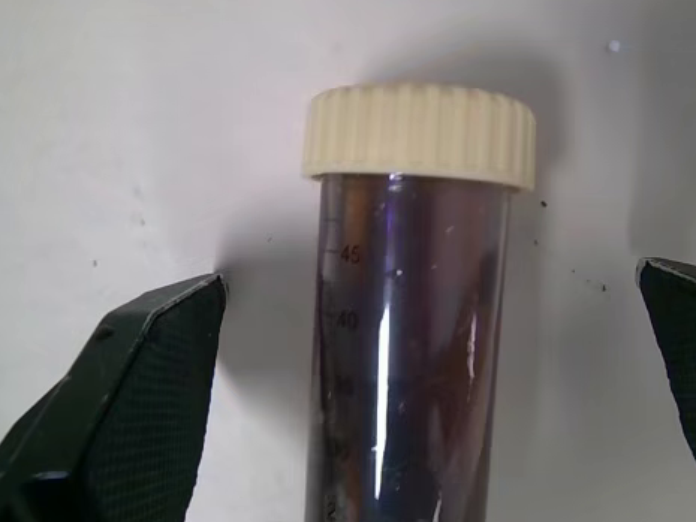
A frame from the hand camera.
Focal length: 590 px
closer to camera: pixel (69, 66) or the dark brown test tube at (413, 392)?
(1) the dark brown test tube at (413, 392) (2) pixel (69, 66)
(1)
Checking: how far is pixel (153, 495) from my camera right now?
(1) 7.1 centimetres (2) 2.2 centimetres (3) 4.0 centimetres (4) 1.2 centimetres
(1)
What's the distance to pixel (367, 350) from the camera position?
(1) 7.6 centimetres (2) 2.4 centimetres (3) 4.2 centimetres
(1)
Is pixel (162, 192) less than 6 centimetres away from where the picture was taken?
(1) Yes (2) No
(2)
